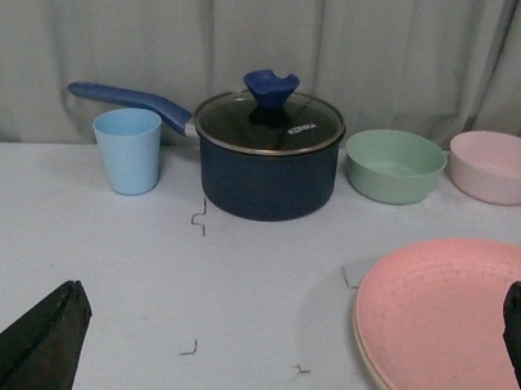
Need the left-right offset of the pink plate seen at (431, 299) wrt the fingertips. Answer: 16.0 cm to the right or so.
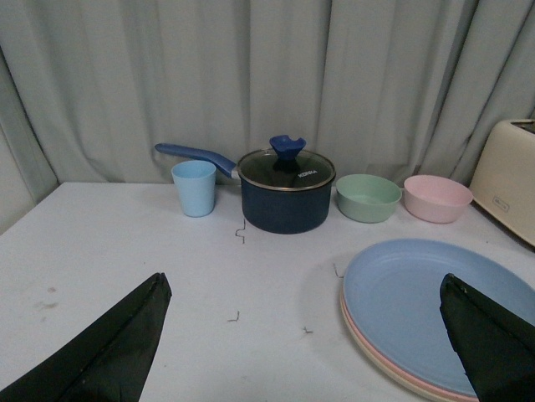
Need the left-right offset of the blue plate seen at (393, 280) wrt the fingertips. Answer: 16.2 cm to the right or so.
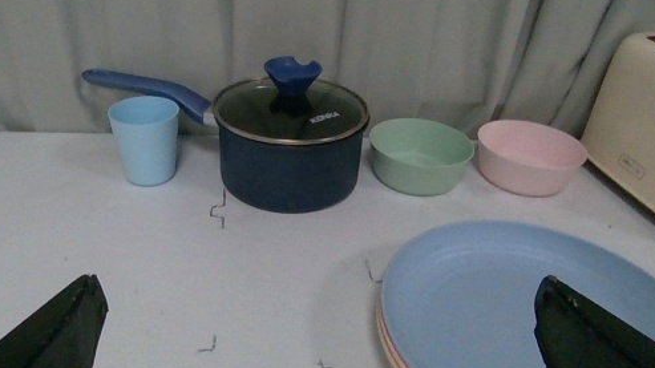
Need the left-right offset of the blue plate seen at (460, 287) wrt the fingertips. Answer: 16.1 cm to the right or so.
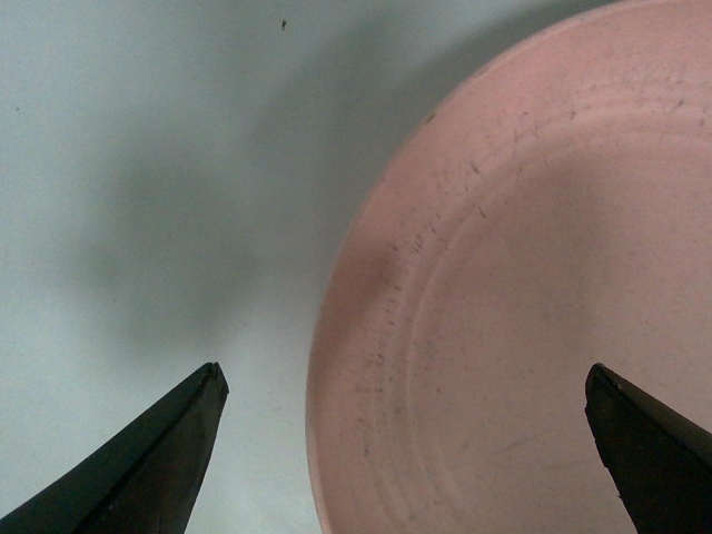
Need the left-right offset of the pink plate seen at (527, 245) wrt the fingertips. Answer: 4.9 cm to the right or so.
